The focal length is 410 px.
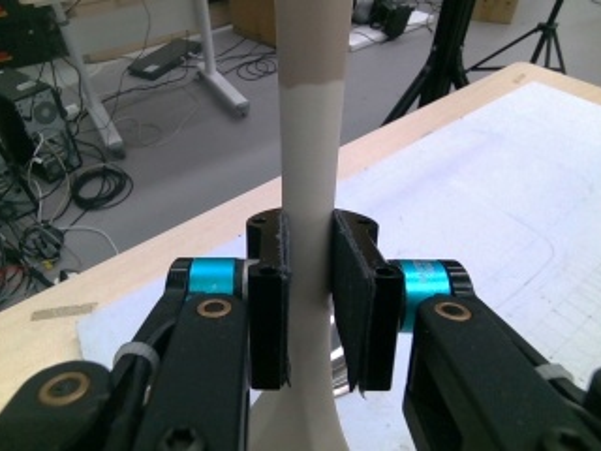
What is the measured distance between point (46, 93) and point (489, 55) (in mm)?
2170

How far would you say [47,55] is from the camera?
213.9cm

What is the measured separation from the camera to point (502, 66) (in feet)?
7.034

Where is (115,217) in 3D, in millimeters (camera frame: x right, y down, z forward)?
(-640, -29, 1362)

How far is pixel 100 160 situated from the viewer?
156.6cm

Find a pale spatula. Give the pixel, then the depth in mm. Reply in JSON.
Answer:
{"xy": [308, 141], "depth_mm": 95}

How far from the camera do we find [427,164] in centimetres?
55.6

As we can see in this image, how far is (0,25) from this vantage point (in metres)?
1.959

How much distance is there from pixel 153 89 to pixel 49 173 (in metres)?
0.771

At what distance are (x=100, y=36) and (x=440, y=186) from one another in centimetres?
164.6

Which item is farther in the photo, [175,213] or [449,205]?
[175,213]

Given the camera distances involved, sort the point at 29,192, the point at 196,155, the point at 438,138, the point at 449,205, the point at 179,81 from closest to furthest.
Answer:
the point at 449,205, the point at 438,138, the point at 29,192, the point at 196,155, the point at 179,81

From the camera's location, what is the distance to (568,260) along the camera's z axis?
44.6cm

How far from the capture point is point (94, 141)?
164.9 cm

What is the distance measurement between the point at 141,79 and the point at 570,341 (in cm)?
215.8

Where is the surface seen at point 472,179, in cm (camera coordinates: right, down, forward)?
(21.8, -5.9, 53.7)

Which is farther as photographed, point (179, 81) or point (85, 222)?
point (179, 81)

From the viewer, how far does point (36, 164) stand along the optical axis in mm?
1365
